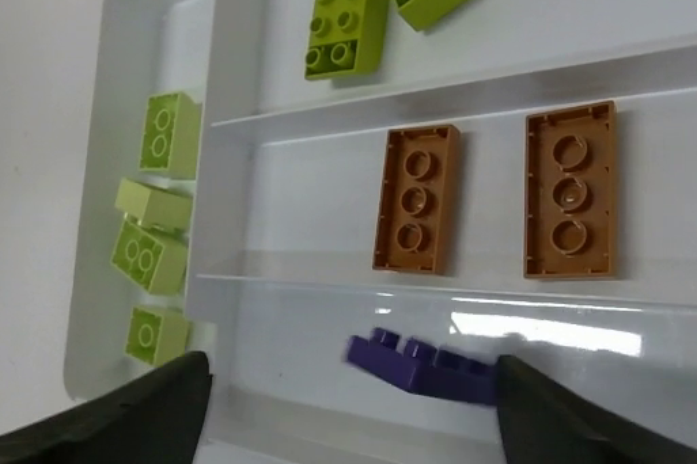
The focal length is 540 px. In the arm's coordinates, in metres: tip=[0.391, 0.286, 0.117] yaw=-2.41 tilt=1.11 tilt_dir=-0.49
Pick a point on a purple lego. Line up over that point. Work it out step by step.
Purple lego: pixel (459, 376)
Going straight down, the gripper lands at: (480, 367)
Error right in the picture ~ 0.014 m (as if seen from straight overhead; perspective puts the point's pixel left of the landing spot)
Error up in the picture ~ -0.003 m
Picture right, in the arm's axes = (cos(yaw), sin(yaw)) = (cos(-2.41), sin(-2.41)) = (-0.744, -0.668)
Picture up, in the arm's axes = (-sin(yaw), cos(yaw)) = (0.668, -0.744)
Move = error right * picture right + error up * picture up = 0.014 * (-0.744, -0.668) + (-0.003) * (0.668, -0.744) = (-0.012, -0.007) m
New position = tip + move = (0.391, 0.286) + (-0.012, -0.007) = (0.379, 0.279) m
Distance to move = sqrt((-0.012)**2 + (-0.007)**2) = 0.014 m
Lined up already (within 0.02 m)? 0.014 < 0.02, so yes
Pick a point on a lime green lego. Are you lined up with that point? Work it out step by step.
Lime green lego: pixel (351, 10)
Going straight down, the gripper lands at: (480, 367)
Error right in the picture ~ -0.048 m
Error up in the picture ~ 0.165 m
Picture right, in the arm's axes = (cos(yaw), sin(yaw)) = (cos(-2.41), sin(-2.41)) = (-0.744, -0.668)
Picture up, in the arm's axes = (-sin(yaw), cos(yaw)) = (0.668, -0.744)
Move = error right * picture right + error up * picture up = -0.048 * (-0.744, -0.668) + 0.165 * (0.668, -0.744) = (0.146, -0.091) m
New position = tip + move = (0.391, 0.286) + (0.146, -0.091) = (0.537, 0.195) m
Distance to move = sqrt(0.146**2 + (-0.091)**2) = 0.172 m
Lined up (within 0.02 m)? 0.172 >= 0.02, so no
